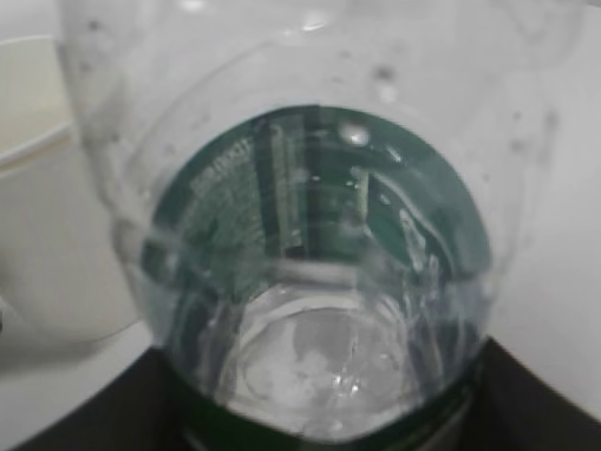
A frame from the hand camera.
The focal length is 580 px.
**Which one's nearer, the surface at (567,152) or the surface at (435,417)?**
surface at (435,417)

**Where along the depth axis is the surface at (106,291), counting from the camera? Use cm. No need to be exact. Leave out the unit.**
20

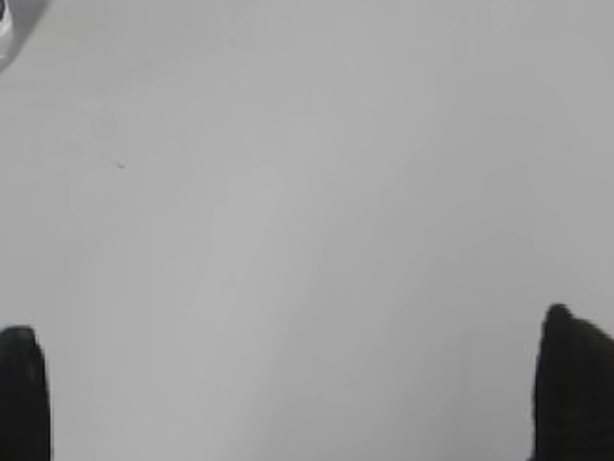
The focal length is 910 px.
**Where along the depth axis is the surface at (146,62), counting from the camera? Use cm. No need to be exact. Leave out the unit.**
44

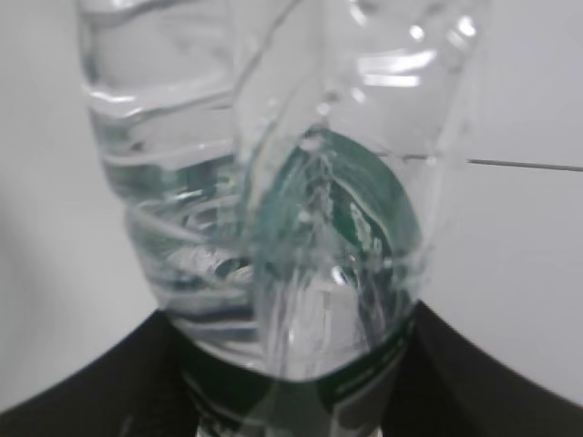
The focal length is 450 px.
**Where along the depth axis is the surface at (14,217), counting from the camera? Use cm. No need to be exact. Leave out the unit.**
19

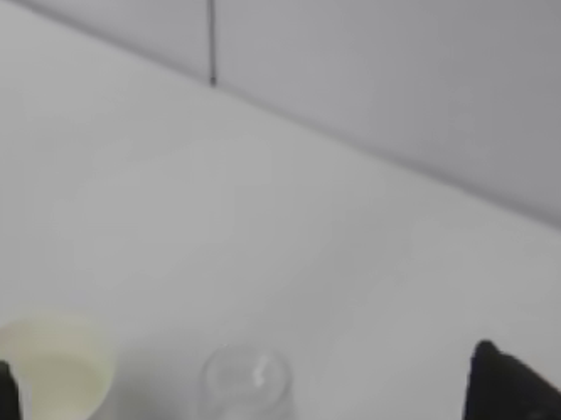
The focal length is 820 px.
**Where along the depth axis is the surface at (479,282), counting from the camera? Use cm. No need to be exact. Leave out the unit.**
52

